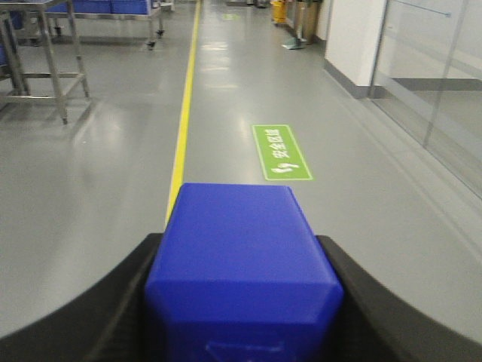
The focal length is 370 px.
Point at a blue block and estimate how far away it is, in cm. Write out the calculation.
Location: (243, 286)
Opposite edges: (150, 273), (334, 273)
Size in the image = 334 - 150 = 184 px
Physical size ≈ 4.6 cm
Distance = focal length · physical size / size in the image = 370 · 4.6 / 184 = 9.2 cm
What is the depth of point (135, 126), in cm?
257.8
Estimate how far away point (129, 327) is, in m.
0.078
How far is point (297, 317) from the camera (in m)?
0.085
